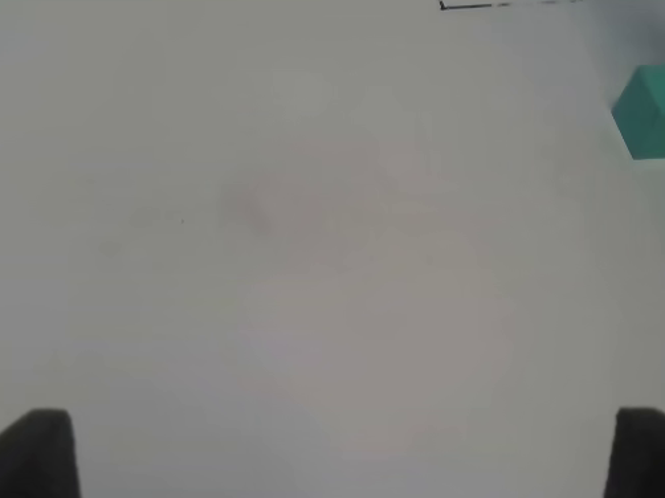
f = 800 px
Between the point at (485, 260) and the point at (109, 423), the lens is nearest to the point at (109, 423).
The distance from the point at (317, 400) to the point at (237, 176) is 5.5 inches.
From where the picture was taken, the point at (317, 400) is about 14.6 inches away.
